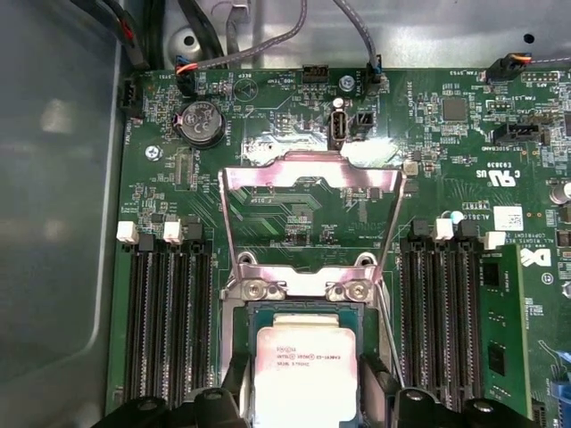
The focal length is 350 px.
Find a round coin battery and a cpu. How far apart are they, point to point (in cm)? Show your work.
Round coin battery: at (200, 121), depth ≈ 16.9 cm
Cpu: at (306, 360), depth ≈ 15.0 cm
Difference in the image plane ≈ 11.8 cm
Depth difference = 16.9 − 15.0 = 1.9 cm
Total distance = √(difference in the image plane² + depth difference²) = √(11.8² + 1.9²) = 12.0 cm
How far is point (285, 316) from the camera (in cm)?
15.5
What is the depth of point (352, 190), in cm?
16.8
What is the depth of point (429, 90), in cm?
17.2
